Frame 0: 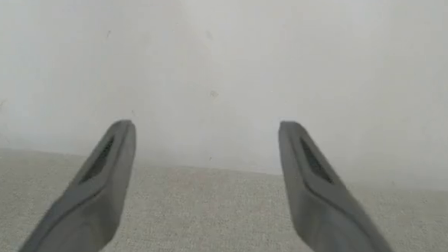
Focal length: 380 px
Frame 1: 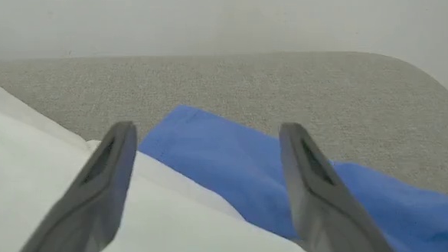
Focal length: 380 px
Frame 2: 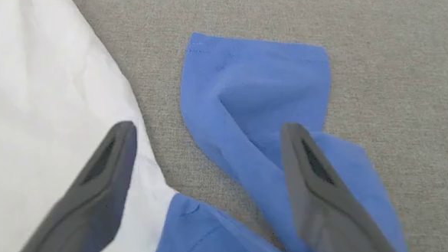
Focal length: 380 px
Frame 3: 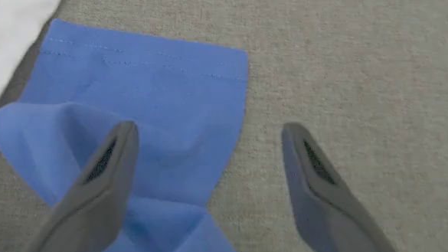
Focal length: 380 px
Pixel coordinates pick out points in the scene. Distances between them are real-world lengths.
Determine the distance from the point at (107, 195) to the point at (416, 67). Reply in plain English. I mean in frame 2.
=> distance from the point at (107, 195) to the point at (416, 67) is roughly 27 centimeters
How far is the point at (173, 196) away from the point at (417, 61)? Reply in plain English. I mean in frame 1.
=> A string stretched from the point at (173, 196) to the point at (417, 61) would measure 57 centimeters.
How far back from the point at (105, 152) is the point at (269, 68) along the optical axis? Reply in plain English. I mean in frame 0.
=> The difference in camera distance, the point at (269, 68) minus the point at (105, 152), is 43 centimeters.
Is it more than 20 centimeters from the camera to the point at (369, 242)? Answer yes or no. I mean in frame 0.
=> No
